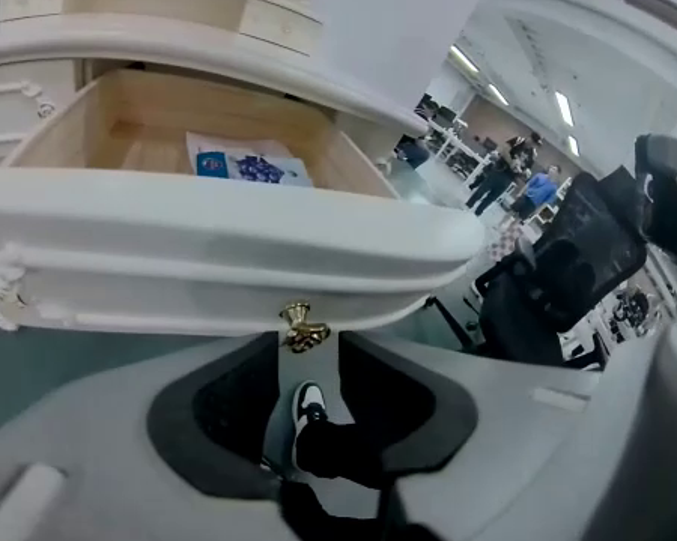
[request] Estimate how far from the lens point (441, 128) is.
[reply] That's 4970 mm.
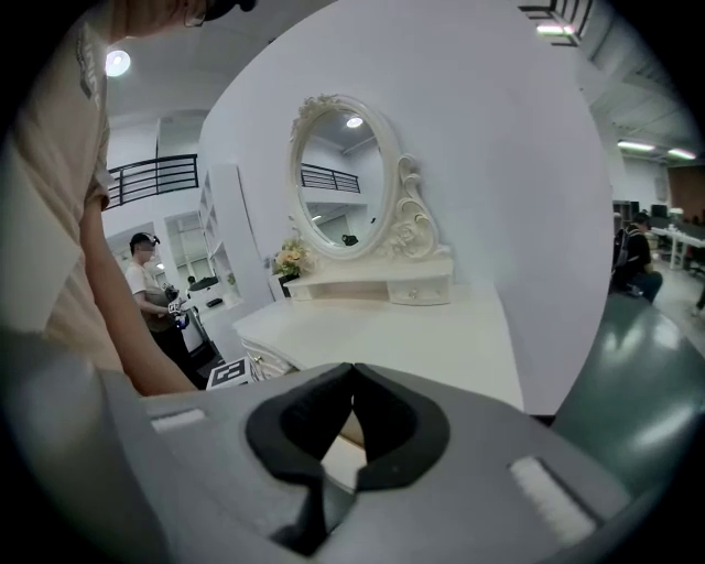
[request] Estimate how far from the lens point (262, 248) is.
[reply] That's 1273 mm.
